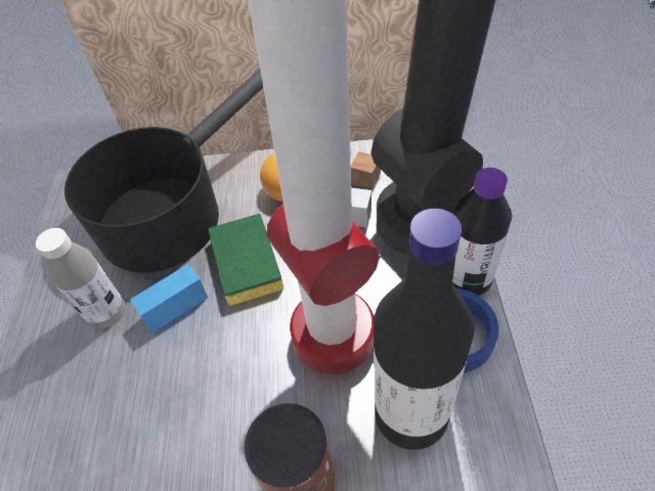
Relative to the camera, is the bottle located at <422, 338> nearer than the spot at <97, 68>? (yes/no)
Answer:
Yes.
how much farther is the sponge located at <245, 259> compared to the can located at <290, 450>
In mm, please.
Answer:
235 mm.
Check whether the spot at <301, 434> lies at a greater depth than the pot located at <148, 188>. (yes/no)
Answer:
No.
How much farther than the spot at <235, 298> is the spot at <579, 349> from the camera, in mm?
Answer:
871 mm.
How far is the sponge located at <245, 259> located from the bottle located at <422, 338>, in mm?
Answer:
332 mm.
